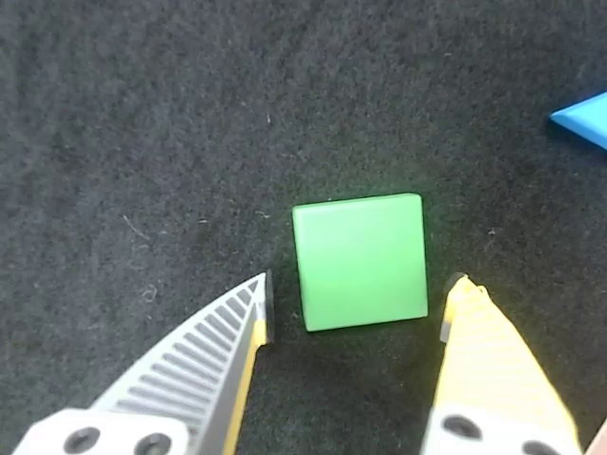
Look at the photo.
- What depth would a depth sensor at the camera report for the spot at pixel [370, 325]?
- 14cm
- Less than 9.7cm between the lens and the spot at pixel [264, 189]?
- no
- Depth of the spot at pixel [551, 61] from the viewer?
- 13cm
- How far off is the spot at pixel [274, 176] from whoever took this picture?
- 13cm
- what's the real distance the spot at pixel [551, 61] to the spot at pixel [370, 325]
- 10cm
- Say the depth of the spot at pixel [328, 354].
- 14cm
